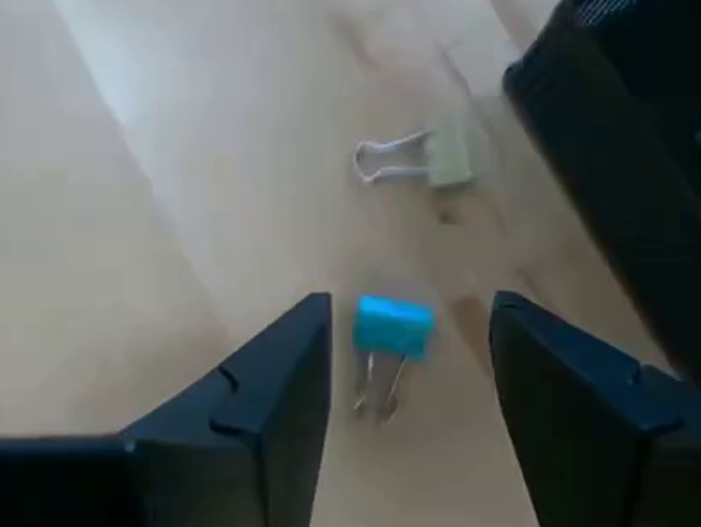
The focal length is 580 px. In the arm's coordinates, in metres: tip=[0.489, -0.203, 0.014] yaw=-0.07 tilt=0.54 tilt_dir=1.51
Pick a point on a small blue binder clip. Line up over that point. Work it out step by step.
Small blue binder clip: pixel (390, 326)
Where the gripper would land: (414, 319)
Error right in the image ≈ -0.005 m
Error up in the image ≈ -0.001 m
Image right, in the arm's axes = (cos(yaw), sin(yaw)) = (cos(-0.07), sin(-0.07)) = (0.998, -0.070)
Image up, in the arm's axes = (-sin(yaw), cos(yaw)) = (0.070, 0.998)
Move = error right × image right + error up × image up = -0.005 × (0.998, -0.070) + (-0.001) × (0.070, 0.998) = (-0.005, -0.001) m
Goal = tip + move = (0.489, -0.203) + (-0.005, -0.001) = (0.484, -0.204) m
Distance to move = √((-0.005)² + (-0.001)²) = 0.005 m
Lined up already (within 0.02 m)? 0.005 < 0.02, so yes
